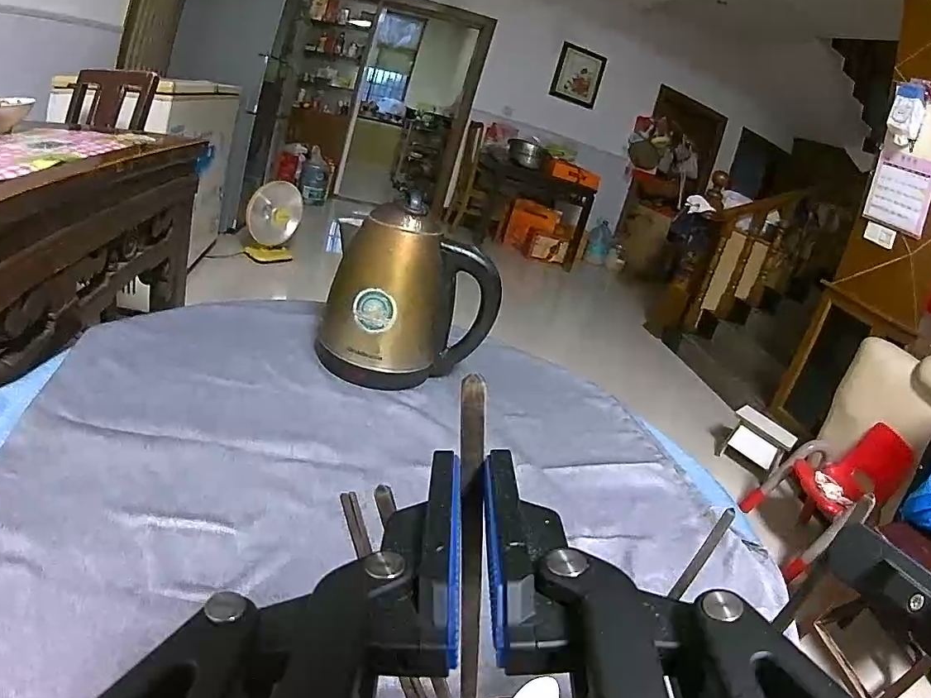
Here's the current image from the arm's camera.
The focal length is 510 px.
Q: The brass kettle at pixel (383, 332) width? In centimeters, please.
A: 20.7 cm.
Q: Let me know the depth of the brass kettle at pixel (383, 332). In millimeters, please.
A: 591 mm.
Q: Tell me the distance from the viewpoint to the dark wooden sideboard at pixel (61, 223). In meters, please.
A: 0.442 m.
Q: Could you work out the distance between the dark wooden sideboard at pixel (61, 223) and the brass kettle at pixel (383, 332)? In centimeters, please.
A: 41.9 cm.
